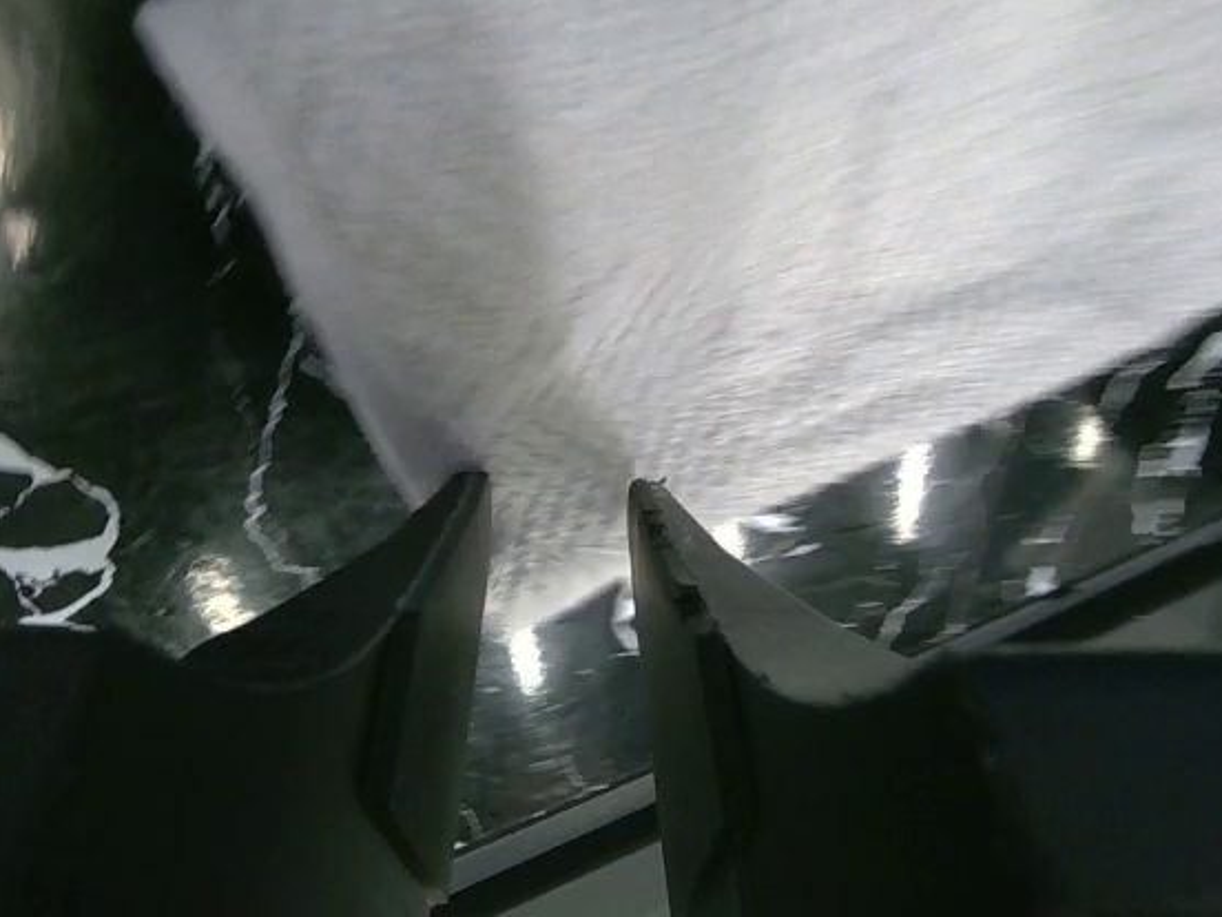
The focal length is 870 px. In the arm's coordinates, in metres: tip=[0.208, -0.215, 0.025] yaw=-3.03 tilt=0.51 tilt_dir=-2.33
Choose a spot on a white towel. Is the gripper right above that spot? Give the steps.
White towel: at (725, 176)
Spot straight below the gripper: (536, 474)
Error right in the picture ~ 0.032 m
Error up in the picture ~ 0.052 m
Picture right, in the arm's axes = (cos(yaw), sin(yaw)) = (cos(-3.03), sin(-3.03)) = (-0.994, -0.111)
Picture up, in the arm's axes = (-sin(yaw), cos(yaw)) = (0.111, -0.994)
Move = error right * picture right + error up * picture up = 0.032 * (-0.994, -0.111) + 0.052 * (0.111, -0.994) = (-0.026, -0.055) m
Goal = tip + move = (0.208, -0.215) + (-0.026, -0.055) = (0.182, -0.270) m
Distance to move = sqrt((-0.026)**2 + (-0.055)**2) = 0.061 m
Lined up (within 0.02 m)? 0.061 >= 0.02, so no
